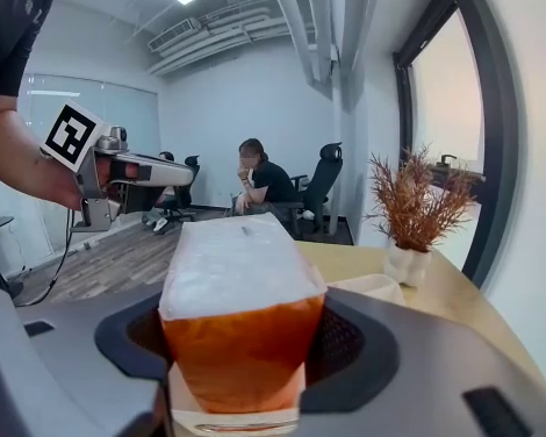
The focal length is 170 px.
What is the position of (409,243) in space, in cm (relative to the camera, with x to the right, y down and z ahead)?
(27.1, 5.4, 31.4)

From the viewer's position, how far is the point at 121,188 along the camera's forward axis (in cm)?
19.0

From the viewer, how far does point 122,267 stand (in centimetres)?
141.4

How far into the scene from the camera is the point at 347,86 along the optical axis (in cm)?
174.0

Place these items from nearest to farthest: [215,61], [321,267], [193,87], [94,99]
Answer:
1. [321,267]
2. [94,99]
3. [215,61]
4. [193,87]

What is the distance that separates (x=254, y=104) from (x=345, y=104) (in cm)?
129.2

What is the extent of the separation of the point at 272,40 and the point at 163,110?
2.381 metres

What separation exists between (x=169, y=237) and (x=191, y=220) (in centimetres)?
66.9

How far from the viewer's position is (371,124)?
3.814 feet

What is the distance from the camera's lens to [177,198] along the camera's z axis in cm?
219.5

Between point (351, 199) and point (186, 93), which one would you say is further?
point (186, 93)

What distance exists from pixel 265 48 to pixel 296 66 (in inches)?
23.85

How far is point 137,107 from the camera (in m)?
2.132

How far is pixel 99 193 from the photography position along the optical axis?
139mm

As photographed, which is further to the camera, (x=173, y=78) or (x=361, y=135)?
(x=173, y=78)

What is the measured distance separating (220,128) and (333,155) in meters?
2.027

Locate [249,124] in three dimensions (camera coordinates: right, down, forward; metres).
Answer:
(-0.337, -1.421, 2.434)

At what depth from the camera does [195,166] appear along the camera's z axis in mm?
2422

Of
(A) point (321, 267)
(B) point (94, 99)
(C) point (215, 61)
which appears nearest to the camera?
(A) point (321, 267)

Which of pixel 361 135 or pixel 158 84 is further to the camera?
pixel 158 84

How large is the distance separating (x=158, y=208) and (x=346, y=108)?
2.822 metres

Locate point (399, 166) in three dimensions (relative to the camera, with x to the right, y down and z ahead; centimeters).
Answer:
(98.5, -37.2, 120.7)

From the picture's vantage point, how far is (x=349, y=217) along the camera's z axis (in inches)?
89.97
